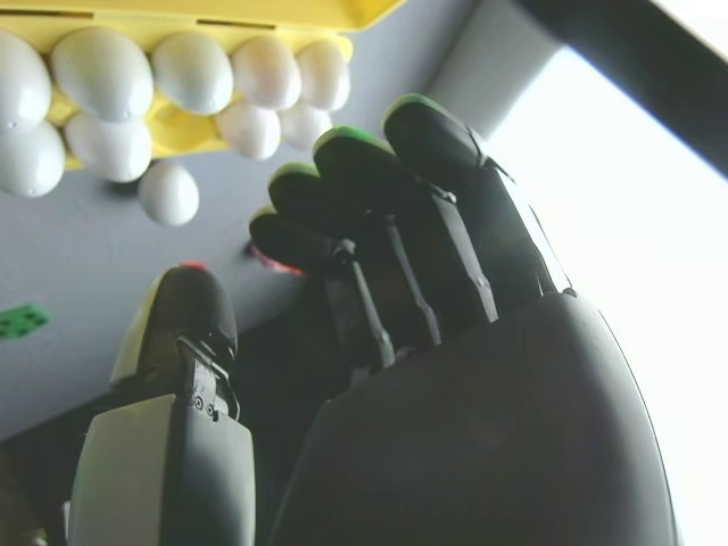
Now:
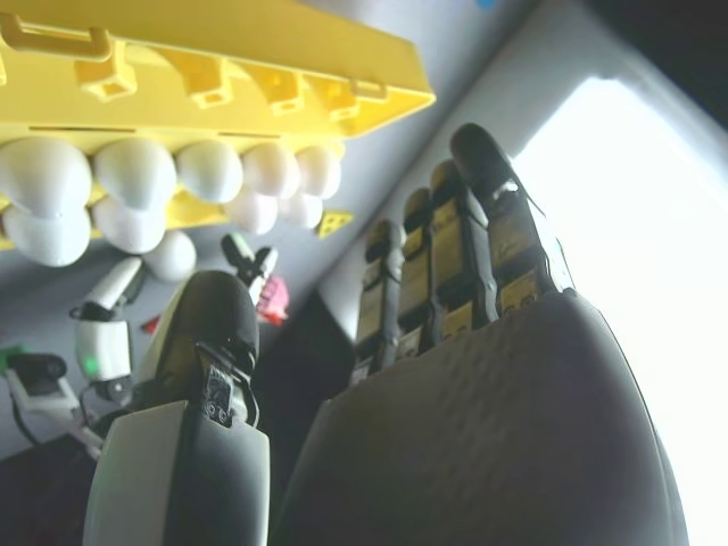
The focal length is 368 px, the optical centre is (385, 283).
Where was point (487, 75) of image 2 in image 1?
out of view
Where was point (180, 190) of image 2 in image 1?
[163, 104]
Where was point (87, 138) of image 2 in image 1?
[35, 27]
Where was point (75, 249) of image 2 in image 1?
[48, 178]
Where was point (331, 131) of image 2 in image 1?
[335, 21]
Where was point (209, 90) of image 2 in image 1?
out of view
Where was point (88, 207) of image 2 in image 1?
[56, 125]
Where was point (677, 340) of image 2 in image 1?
out of view
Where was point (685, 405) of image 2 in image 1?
out of view
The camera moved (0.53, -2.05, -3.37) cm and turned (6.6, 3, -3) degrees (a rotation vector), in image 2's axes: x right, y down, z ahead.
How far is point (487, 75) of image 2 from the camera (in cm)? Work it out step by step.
In image 1: out of view, so can't triangulate
Depth ~ 36.3 cm
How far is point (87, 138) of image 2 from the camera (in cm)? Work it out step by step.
In image 1: (35, 27)
Lens distortion: too large to triangulate
Depth ~ 17.6 cm
